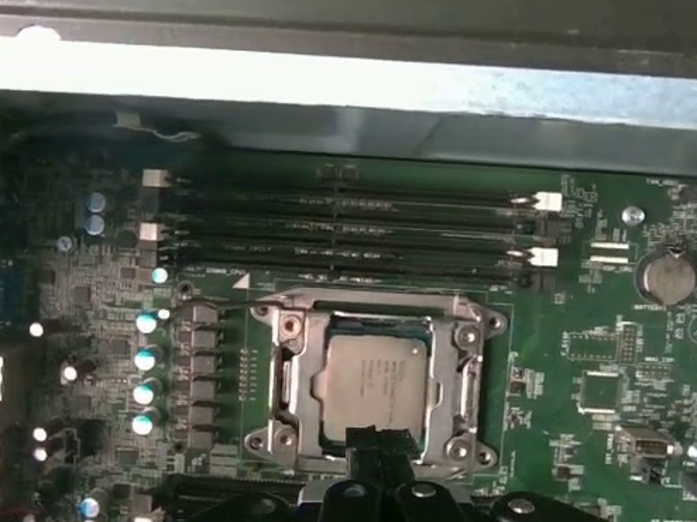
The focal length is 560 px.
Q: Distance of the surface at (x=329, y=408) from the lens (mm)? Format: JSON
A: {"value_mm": 226}
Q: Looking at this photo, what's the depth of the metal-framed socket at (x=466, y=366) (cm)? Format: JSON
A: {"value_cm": 22.5}
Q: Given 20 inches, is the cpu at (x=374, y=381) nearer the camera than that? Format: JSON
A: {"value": true}
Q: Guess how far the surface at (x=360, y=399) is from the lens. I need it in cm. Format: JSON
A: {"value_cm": 22.5}
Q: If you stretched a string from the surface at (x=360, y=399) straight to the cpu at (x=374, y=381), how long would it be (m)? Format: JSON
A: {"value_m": 0.009}
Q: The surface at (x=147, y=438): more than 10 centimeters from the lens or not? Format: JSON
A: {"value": true}
